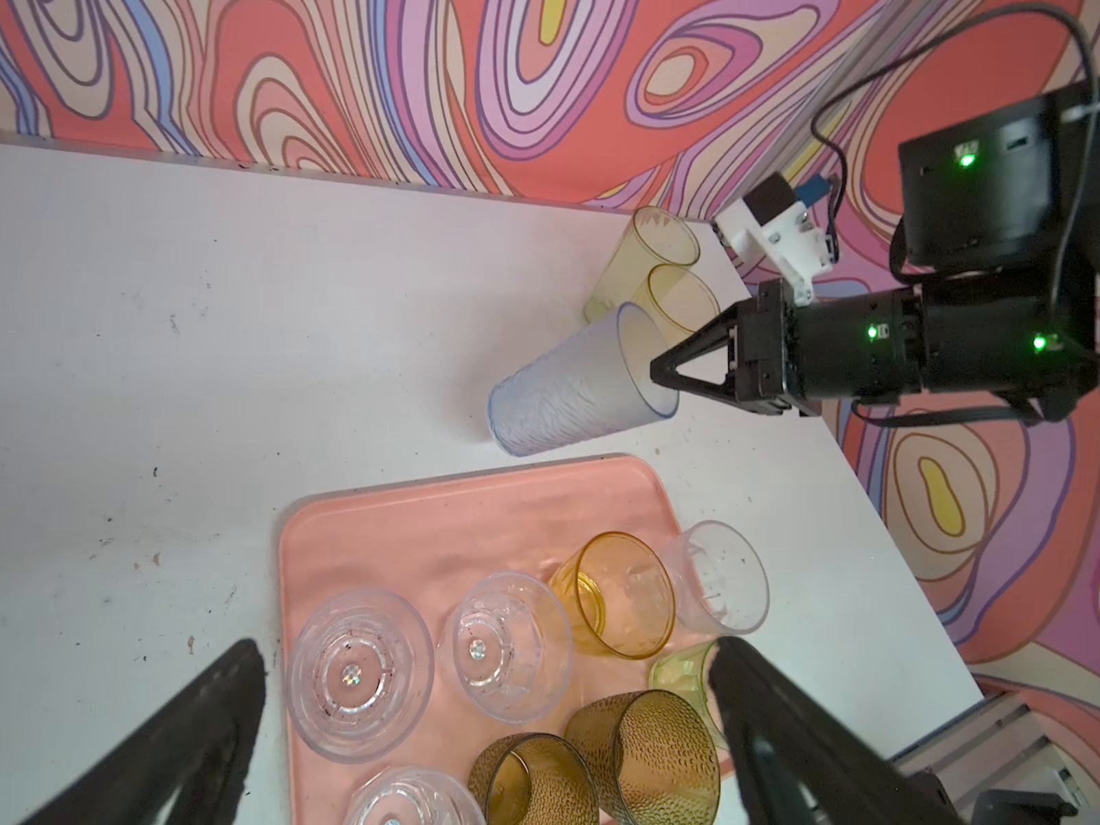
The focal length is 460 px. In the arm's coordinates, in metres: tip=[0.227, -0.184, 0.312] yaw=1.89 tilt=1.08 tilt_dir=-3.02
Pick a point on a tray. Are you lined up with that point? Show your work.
Tray: at (467, 514)
Going straight down, the gripper lands at: (340, 708)
Offset right in the image: about 0.089 m
Offset up in the image: about 0.142 m
Image right, in the arm's axes = (cos(yaw), sin(yaw)) = (cos(1.89), sin(1.89)) = (-0.314, 0.949)
Image up, in the arm's axes = (-sin(yaw), cos(yaw)) = (-0.949, -0.314)
Move = offset right * image right + offset up * image up = 0.089 * (-0.314, 0.949) + 0.142 * (-0.949, -0.314) = (-0.163, 0.040) m
New position = tip + move = (0.227, -0.184) + (-0.163, 0.040) = (0.064, -0.144) m
Length of the move = sqrt((-0.163)^2 + 0.040^2) = 0.168 m
Lined up (within 0.02 m)? 0.168 >= 0.02, so no
